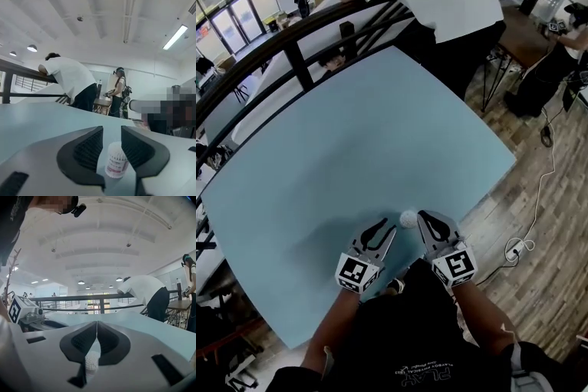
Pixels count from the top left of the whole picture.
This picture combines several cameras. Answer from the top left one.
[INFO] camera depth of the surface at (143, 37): 2.13 metres
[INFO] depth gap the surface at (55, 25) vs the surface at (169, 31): 1.27 metres
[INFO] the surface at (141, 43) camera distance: 2.50 metres
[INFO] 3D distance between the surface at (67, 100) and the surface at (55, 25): 3.58 metres
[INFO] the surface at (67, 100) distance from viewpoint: 3.47 metres
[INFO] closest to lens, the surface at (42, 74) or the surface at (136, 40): the surface at (42, 74)
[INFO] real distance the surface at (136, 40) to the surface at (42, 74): 3.49 metres
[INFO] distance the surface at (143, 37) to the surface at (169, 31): 1.03 metres
